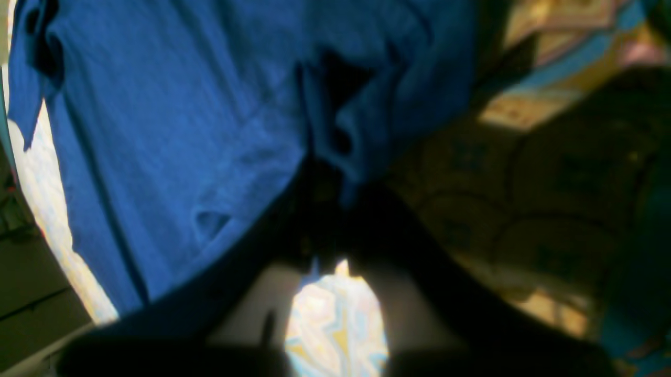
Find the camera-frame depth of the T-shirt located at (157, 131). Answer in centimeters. I'd estimate 18.8 centimeters.
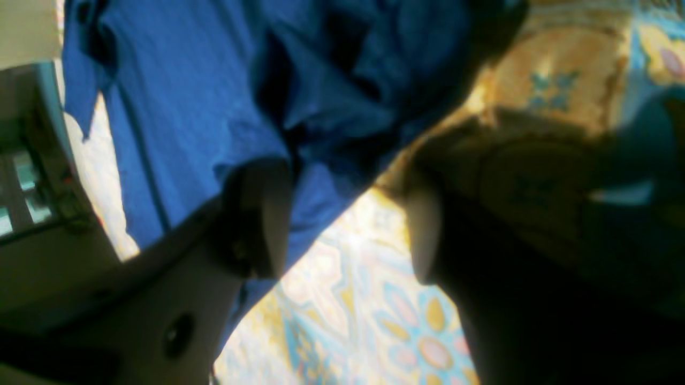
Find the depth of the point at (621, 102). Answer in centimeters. I'd estimate 7.0 centimeters.
